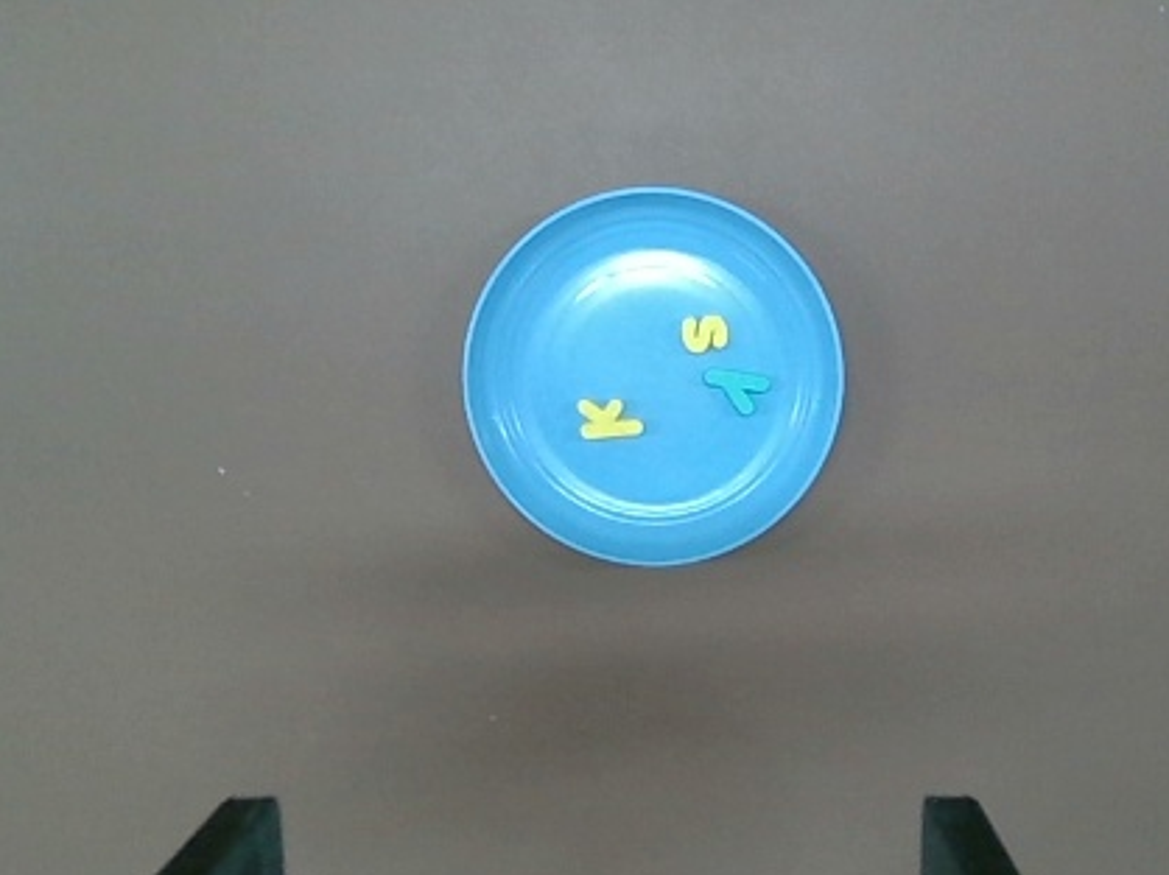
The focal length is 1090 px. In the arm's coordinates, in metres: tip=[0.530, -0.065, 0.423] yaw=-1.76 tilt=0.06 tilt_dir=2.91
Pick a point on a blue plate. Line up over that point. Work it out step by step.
Blue plate: pixel (655, 370)
Spot straight below the gripper: (657, 413)
Offset right in the picture ≈ 0.000 m
Offset up in the picture ≈ 0.023 m
Picture right, in the arm's axes = (cos(yaw), sin(yaw)) = (cos(-1.76), sin(-1.76)) = (-0.188, -0.982)
Picture up, in the arm's axes = (-sin(yaw), cos(yaw)) = (0.982, -0.188)
Move = offset right × picture right + offset up × picture up = 0.000 × (-0.188, -0.982) + 0.023 × (0.982, -0.188) = (0.023, -0.004) m
Goal = tip + move = (0.530, -0.065) + (0.023, -0.004) = (0.553, -0.069) m
Distance to move = √(0.023² + (-0.004)²) = 0.023 m
Lined up before moving (within 0.02 m)? 0.023 ≥ 0.02, so no
